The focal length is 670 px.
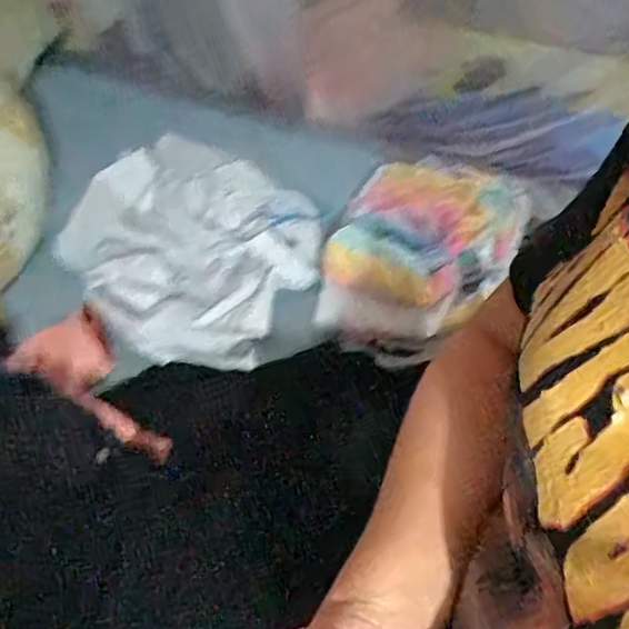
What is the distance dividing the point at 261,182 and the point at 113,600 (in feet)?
2.27

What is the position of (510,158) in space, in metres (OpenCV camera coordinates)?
(0.334, -0.266, 1.135)

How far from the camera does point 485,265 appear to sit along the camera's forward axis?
31.33 inches

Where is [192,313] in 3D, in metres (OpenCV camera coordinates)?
(-0.161, -0.001, 0.882)

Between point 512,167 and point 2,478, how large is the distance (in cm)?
89.1

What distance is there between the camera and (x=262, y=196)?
3.557 feet

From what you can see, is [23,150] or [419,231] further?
[23,150]

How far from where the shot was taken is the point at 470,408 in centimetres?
34.1

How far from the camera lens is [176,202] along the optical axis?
1.01 metres

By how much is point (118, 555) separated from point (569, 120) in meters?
0.97

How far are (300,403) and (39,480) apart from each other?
30.3 centimetres

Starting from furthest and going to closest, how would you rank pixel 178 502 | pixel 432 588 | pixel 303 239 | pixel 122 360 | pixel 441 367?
pixel 303 239
pixel 122 360
pixel 178 502
pixel 441 367
pixel 432 588

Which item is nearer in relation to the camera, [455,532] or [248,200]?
[455,532]

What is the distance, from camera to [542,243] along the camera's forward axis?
364mm

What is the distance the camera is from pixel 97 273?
898 millimetres

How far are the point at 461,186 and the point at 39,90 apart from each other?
95.4 cm

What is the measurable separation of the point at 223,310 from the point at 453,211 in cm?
32.2

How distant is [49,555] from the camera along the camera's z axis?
68.6 centimetres

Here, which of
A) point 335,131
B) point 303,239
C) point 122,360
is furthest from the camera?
point 335,131

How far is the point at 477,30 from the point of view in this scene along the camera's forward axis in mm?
1404

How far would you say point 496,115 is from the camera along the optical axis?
1212mm

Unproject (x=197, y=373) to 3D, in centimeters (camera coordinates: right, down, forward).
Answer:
(-14.5, 7.4, 82.6)

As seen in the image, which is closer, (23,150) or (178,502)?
(178,502)
